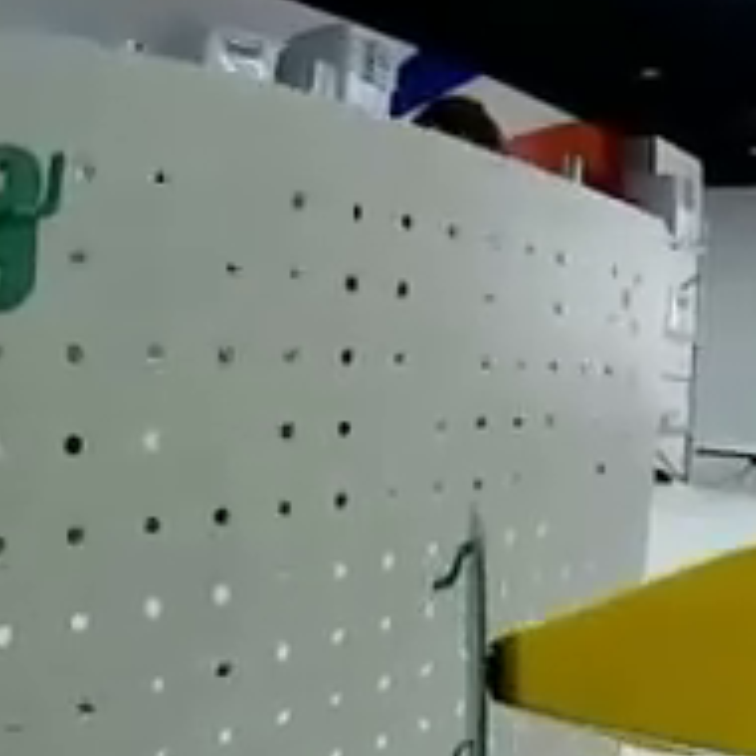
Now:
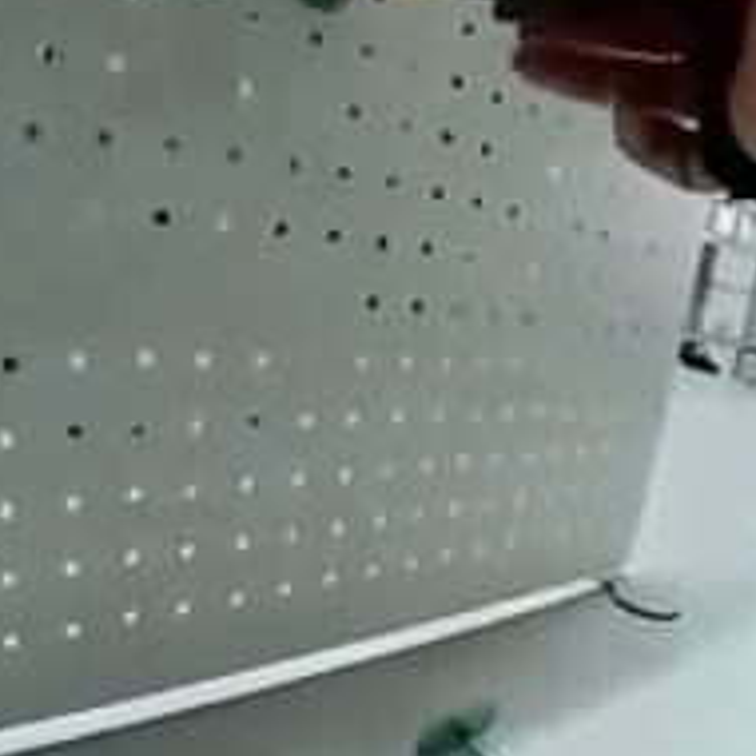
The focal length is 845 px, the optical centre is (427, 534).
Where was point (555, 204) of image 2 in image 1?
[483, 474]
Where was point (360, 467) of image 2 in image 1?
out of view
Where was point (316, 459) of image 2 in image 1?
out of view
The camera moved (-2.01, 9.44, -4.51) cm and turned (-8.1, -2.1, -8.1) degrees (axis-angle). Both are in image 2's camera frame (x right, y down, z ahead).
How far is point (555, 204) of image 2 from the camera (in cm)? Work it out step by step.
Same point in image 1: (483, 474)
Lens distortion: too large to triangulate
Depth by eye ≈ 40.0 cm
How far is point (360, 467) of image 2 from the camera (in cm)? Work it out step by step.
Same point in image 1: out of view, so can't triangulate
Depth by eye ≈ 38.0 cm
